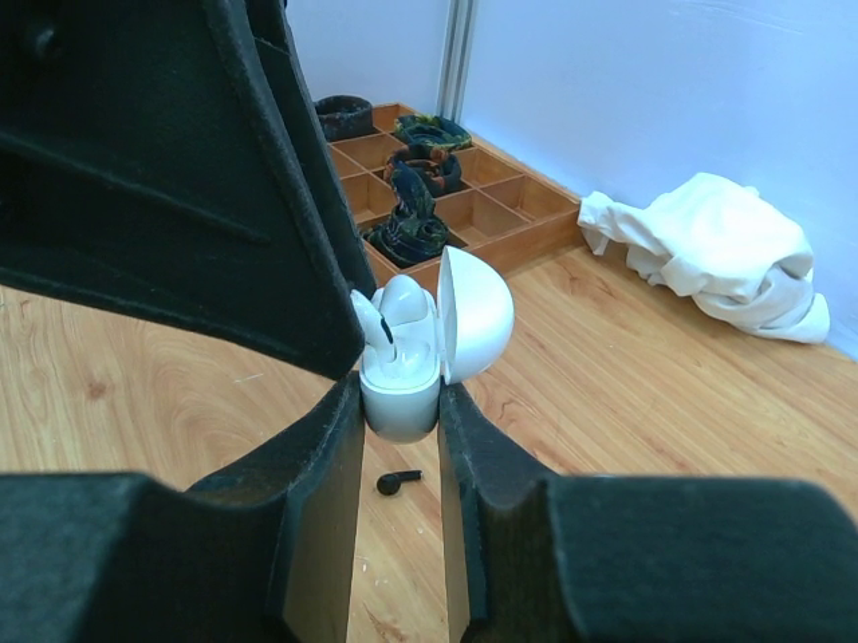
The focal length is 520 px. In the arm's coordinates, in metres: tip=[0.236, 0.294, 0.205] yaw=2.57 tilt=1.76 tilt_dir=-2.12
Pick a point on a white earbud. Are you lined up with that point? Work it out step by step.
White earbud: pixel (404, 304)
Spot straight below the gripper: (402, 386)
Error right in the image ≈ -0.002 m
Error up in the image ≈ 0.010 m
Image right, in the arm's axes = (cos(yaw), sin(yaw)) = (cos(2.57), sin(2.57)) = (-0.841, 0.541)
Image up, in the arm's axes = (-sin(yaw), cos(yaw)) = (-0.541, -0.841)
Move = error right · image right + error up · image up = -0.002 · (-0.841, 0.541) + 0.010 · (-0.541, -0.841) = (-0.004, -0.009) m
New position = tip + move = (0.236, 0.294) + (-0.004, -0.009) = (0.232, 0.285) m
Distance to move = √((-0.004)² + (-0.009)²) = 0.010 m
Lined up (within 0.02 m)? 0.010 < 0.02, so yes
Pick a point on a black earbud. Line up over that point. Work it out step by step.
Black earbud: pixel (389, 482)
Spot straight below the gripper: (402, 386)
Error right in the image ≈ 0.007 m, after correcting for the viewing angle (in raw pixels, the point is left of the landing spot)
Error up in the image ≈ 0.090 m, after correcting for the viewing angle (in raw pixels, the point is below the landing spot)
Image right, in the arm's axes = (cos(yaw), sin(yaw)) = (cos(2.57), sin(2.57)) = (-0.841, 0.541)
Image up, in the arm's axes = (-sin(yaw), cos(yaw)) = (-0.541, -0.841)
Move = error right · image right + error up · image up = 0.007 · (-0.841, 0.541) + 0.090 · (-0.541, -0.841) = (-0.055, -0.072) m
New position = tip + move = (0.236, 0.294) + (-0.055, -0.072) = (0.181, 0.222) m
Distance to move = √((-0.055)² + (-0.072)²) = 0.091 m
Lined up to begin with (within 0.02 m)? 0.091 ≥ 0.02, so no
